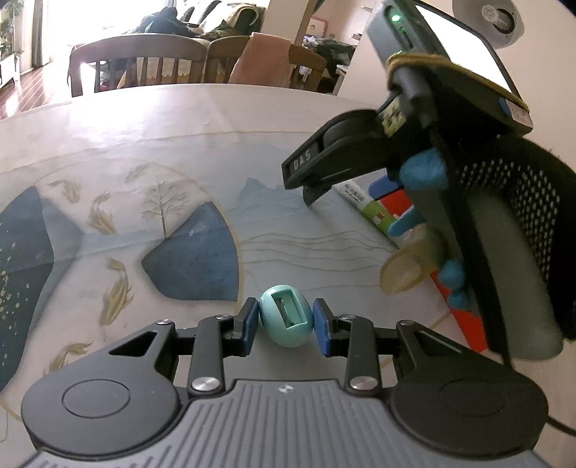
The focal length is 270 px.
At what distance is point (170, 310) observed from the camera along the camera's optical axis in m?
0.148

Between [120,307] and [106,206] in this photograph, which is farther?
[106,206]

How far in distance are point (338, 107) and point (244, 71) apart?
0.485m

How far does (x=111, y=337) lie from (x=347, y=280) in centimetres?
16.8

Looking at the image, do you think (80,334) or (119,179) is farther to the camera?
(119,179)

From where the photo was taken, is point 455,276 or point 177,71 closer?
point 455,276

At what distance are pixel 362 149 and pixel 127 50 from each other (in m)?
0.822

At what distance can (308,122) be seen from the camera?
371mm

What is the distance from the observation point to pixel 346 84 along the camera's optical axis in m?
0.999

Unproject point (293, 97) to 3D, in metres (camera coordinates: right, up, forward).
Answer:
(0.016, 0.254, 0.434)

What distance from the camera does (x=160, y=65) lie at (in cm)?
64.8

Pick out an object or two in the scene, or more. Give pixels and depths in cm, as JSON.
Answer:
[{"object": "marker", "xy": [364, 205], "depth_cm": 25.7}]

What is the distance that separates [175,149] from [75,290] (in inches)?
6.76

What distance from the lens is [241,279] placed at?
0.579 ft

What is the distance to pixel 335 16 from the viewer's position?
11.611 ft

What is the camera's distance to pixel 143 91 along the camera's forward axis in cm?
32.2

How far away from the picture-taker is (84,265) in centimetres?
14.5

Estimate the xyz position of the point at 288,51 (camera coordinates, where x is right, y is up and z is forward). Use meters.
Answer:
(0.012, 0.649, 0.766)
